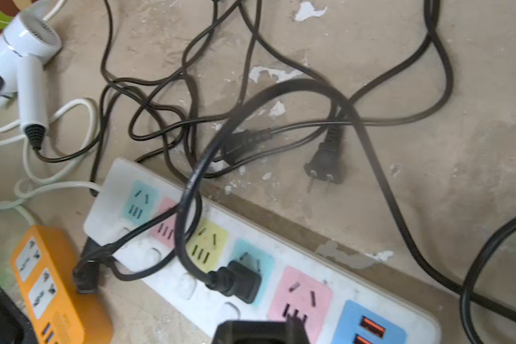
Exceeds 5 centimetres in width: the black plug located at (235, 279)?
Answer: no
